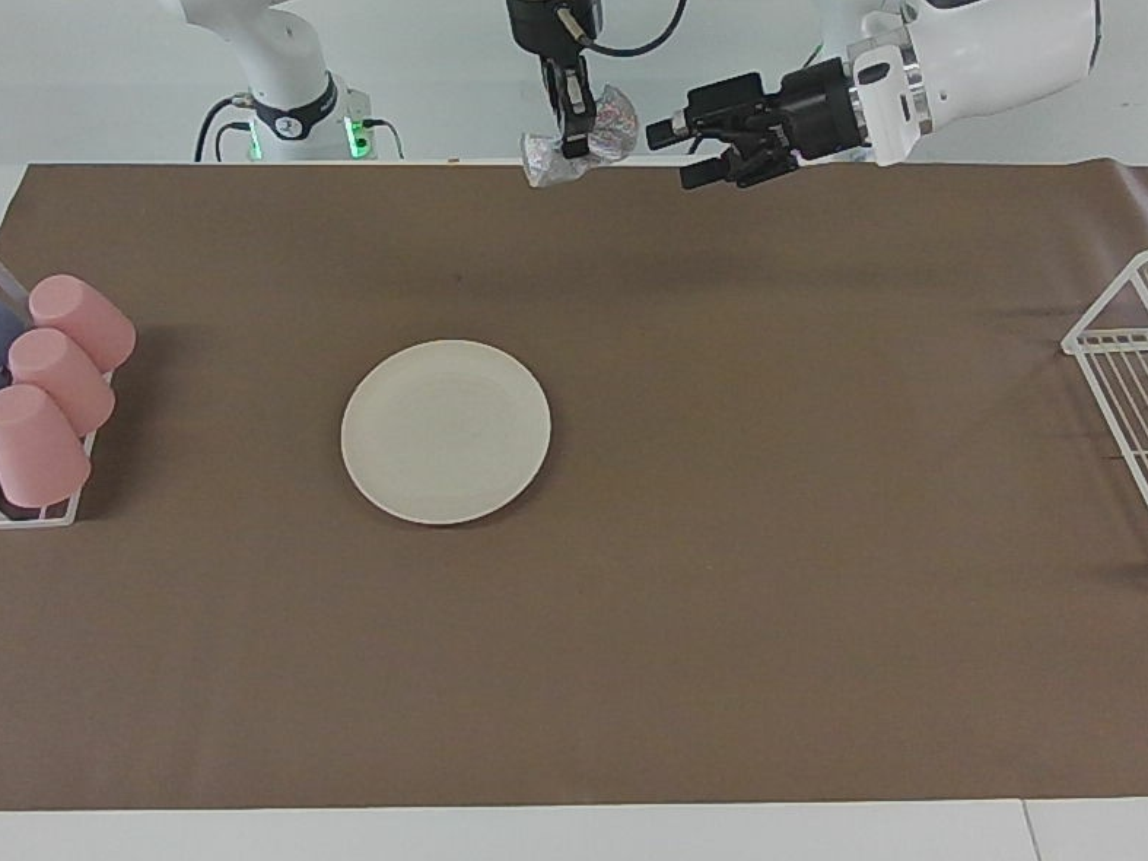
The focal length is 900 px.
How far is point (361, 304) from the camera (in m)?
1.10
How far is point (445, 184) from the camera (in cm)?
122.2
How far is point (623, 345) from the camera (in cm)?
107.3
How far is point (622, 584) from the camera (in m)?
0.90
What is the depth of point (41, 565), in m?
0.90
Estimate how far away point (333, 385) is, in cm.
103.0
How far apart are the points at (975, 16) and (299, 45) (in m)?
0.88
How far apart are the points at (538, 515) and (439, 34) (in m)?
1.19
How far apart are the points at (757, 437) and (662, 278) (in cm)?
24.8
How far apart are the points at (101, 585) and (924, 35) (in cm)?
90.0
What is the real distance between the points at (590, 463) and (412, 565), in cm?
21.6
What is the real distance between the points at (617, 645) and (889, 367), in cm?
46.0
